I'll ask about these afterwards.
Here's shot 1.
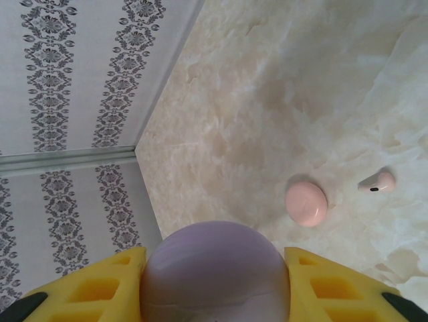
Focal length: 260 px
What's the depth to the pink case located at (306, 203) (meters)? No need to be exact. Approximately 0.28 metres.
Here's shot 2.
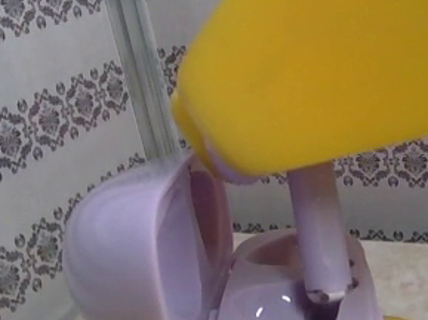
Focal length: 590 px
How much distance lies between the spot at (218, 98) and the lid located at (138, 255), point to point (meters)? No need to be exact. Roughly 0.02 metres in a straight line.
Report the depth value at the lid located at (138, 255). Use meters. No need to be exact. It's roughly 0.06 metres from the lens.
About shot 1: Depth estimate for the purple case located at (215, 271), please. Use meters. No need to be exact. Approximately 0.07 metres.
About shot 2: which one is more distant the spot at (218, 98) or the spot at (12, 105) Probably the spot at (12, 105).
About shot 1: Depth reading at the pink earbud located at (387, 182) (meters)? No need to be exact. Somewhere near 0.22 metres.
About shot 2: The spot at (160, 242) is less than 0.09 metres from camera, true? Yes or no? Yes.
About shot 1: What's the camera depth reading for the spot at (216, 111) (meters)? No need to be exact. 0.42 metres or so.
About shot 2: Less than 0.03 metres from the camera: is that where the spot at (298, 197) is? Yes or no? No.
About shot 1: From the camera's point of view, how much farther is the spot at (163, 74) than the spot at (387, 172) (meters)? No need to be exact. About 0.34 metres.
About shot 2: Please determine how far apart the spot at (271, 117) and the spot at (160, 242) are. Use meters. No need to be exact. Straight line: 0.02 metres.
